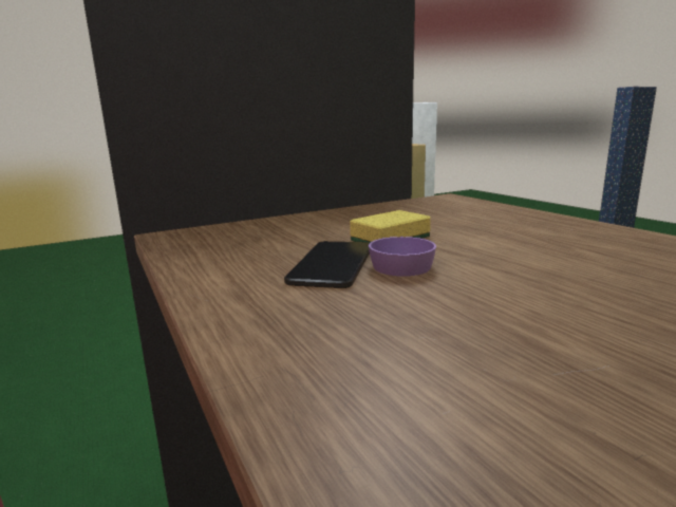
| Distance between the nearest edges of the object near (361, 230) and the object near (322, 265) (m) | 0.006 m |
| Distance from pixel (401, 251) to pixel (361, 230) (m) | 0.084 m |
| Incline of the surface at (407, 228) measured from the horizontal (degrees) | 89° |
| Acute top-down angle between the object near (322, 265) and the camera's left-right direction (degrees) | 77° |
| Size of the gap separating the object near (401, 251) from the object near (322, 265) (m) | 0.009 m |
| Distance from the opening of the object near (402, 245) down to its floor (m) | 0.023 m |
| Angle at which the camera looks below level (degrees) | 17° |
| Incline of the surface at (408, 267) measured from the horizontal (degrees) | 77° |
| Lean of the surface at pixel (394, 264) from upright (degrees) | 12° |
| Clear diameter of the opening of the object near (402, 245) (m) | 0.072 m |
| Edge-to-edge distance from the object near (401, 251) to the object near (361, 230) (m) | 0.038 m |
